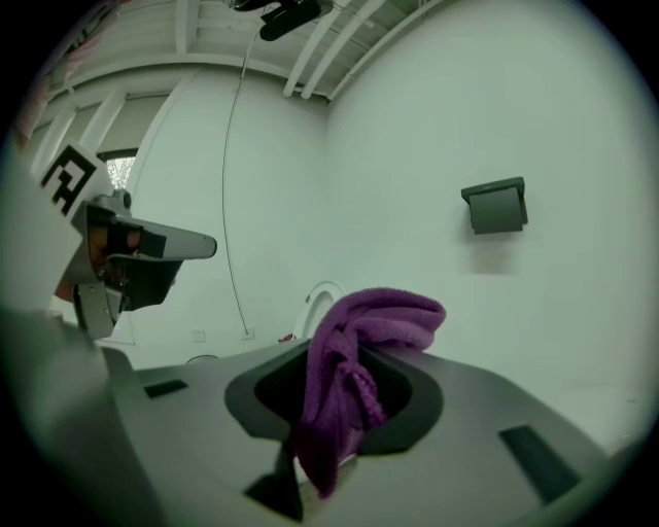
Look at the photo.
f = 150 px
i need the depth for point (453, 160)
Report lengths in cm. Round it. Somewhere near 43 centimeters.
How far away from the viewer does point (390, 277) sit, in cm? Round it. I'd estimate 70 centimeters.
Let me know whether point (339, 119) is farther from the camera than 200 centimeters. no
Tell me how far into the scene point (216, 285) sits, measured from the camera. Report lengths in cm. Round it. Around 85 centimeters.
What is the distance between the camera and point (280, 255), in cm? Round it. Somewhere near 108 centimeters.
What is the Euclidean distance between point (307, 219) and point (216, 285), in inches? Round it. Roughly 32 inches.
